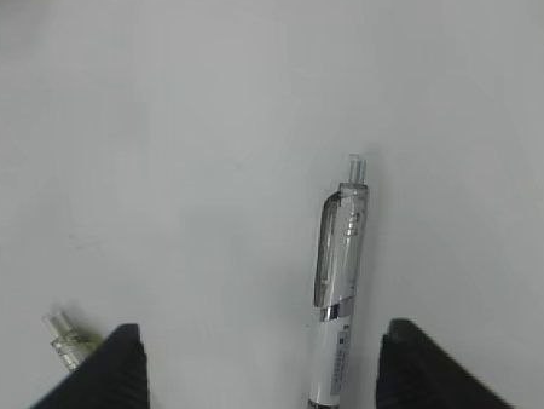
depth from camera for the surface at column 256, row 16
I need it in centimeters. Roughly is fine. 23 cm.
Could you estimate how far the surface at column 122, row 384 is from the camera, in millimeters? 98 mm or so.
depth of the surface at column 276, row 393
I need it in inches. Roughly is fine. Depth: 9 in.
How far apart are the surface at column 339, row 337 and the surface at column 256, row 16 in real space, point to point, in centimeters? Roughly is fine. Straight line: 13 cm.
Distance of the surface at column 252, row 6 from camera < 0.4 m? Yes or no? yes
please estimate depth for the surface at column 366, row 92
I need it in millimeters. That's 223 mm.
